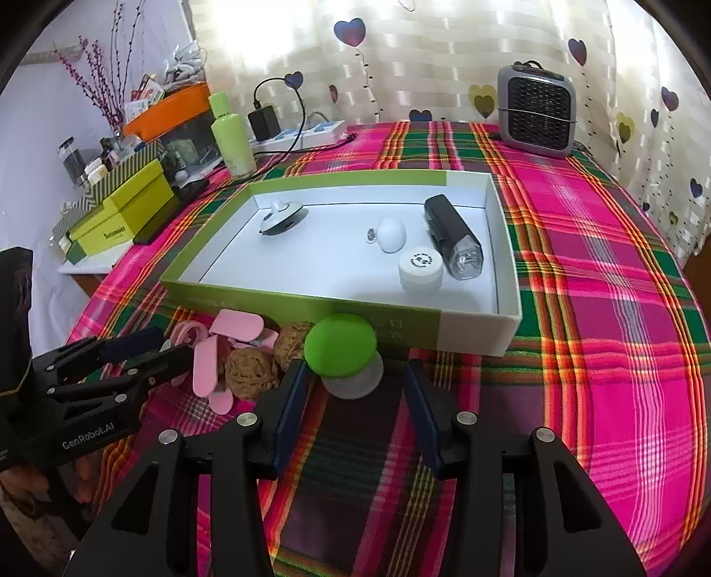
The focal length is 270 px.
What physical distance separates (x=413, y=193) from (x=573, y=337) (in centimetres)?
17.1

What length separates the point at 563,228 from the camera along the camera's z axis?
18.0 cm

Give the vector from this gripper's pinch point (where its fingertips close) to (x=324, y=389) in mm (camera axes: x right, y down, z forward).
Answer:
(-16, 12, 8)

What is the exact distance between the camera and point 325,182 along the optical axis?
23.8 cm

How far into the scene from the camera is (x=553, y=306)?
138 mm

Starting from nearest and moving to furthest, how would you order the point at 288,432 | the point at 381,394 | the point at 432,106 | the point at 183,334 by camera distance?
1. the point at 288,432
2. the point at 381,394
3. the point at 183,334
4. the point at 432,106

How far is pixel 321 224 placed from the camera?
236 mm

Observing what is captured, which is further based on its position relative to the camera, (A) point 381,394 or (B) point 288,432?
(A) point 381,394

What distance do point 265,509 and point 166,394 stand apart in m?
0.11

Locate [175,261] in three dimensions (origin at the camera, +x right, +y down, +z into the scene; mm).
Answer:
(-145, -30, 188)

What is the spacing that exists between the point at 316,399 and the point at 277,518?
6.8cm

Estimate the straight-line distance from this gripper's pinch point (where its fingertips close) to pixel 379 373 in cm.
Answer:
1.2

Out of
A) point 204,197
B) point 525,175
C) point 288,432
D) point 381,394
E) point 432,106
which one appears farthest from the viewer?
point 432,106

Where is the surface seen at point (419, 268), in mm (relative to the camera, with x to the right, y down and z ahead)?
(38, -17, 154)

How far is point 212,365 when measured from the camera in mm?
133

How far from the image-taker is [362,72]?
1.306 feet

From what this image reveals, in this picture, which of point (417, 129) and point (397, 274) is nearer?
point (397, 274)

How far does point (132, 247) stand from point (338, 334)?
432mm

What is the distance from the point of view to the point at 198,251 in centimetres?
21.1

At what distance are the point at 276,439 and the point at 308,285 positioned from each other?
129mm

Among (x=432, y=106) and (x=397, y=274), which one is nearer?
(x=397, y=274)

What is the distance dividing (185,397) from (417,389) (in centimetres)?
14.7

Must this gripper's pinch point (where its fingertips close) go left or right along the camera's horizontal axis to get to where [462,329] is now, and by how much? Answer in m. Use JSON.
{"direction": "right", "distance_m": 0.049}

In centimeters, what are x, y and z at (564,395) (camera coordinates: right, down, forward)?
(10.8, 5.0, 10.3)

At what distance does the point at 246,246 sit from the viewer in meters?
0.24

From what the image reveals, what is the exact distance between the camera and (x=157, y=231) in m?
0.32

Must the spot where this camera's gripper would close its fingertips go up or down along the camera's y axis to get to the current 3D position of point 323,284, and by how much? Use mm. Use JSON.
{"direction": "up", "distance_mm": 46}
